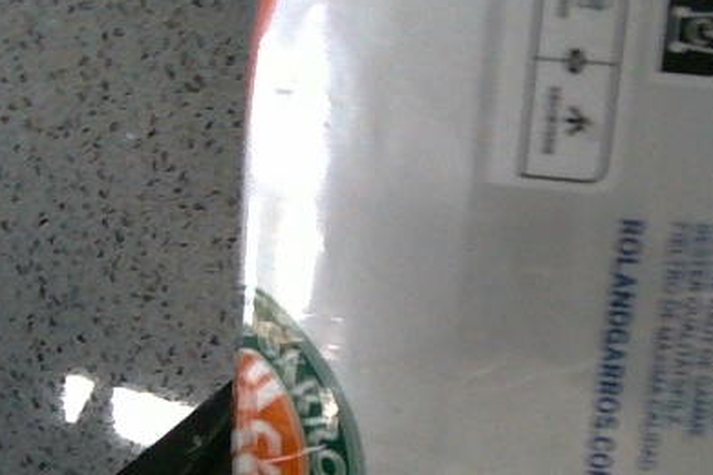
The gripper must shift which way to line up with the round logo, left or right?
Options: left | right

left

